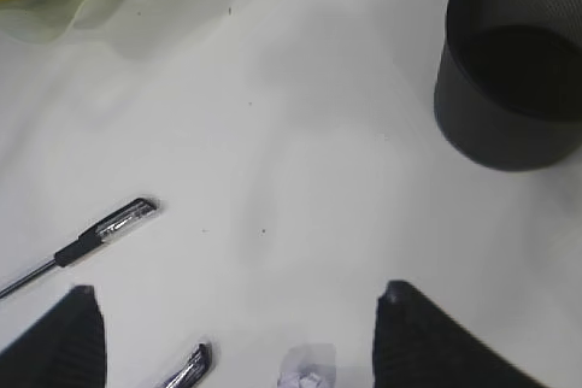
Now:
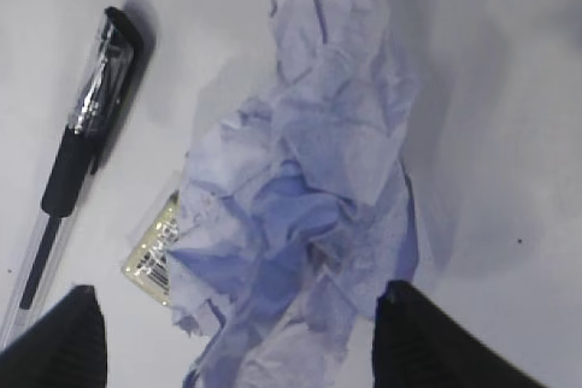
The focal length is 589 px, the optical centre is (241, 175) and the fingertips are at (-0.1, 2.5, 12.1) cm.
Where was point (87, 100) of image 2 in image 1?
[170, 384]
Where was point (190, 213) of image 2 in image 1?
out of view
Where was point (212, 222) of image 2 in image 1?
out of view
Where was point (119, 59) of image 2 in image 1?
[195, 370]
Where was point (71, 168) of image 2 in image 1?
out of view
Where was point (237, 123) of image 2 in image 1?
out of view
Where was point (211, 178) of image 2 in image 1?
out of view
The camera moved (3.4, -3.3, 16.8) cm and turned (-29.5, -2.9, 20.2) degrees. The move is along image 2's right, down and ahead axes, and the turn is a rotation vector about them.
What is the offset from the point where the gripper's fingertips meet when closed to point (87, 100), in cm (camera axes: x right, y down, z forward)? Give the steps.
Same point in image 1: (170, 384)
Lens distortion: small
Corrected for the turn = (170, 384) rotated by (29.5, 2.9, -20.2) degrees = (223, 83)
Shift in x = 223 - 87 = 136 px
Pixels from centre = 223 - 241 = -18 px
Depth = (focal length · move right - pixels from centre · move ahead) / shift = (589 · 3.4 - (-18) · 16.8) / 136 = (2002.6 - (-302.4)) / 136 = 2305 / 136 = 16.9 cm
Right of the camera = (x - centre x) · depth / focal length = (87 - 241) · 16.9 / 589 = -4.4 cm
Down from the camera = (y - centre y) · depth / focal length = (100 - 175) · 16.9 / 589 = -2.2 cm
Offset = (right, down, depth) - fingertips = (-4.4, -2.2, 16.9) - (-0.1, 2.5, 12.1) = (-4.3, -4.7, 4.8) cm
Between the fingers? no
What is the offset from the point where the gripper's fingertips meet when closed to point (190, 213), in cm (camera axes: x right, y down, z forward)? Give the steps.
Same point in image 1: out of view, so can't triangulate
Estimated depth ≈ 15.5 cm
Right of the camera = (x - centre x) · depth / focal length = (190 - 241) · 15.5 / 589 = -1.3 cm
Down from the camera = (y - centre y) · depth / focal length = (213 - 175) · 15.5 / 589 = 1.0 cm
Offset = (right, down, depth) - fingertips = (-1.3, 1.0, 15.5) - (-0.1, 2.5, 12.1) = (-1.2, -1.5, 3.4) cm
Between the fingers? no
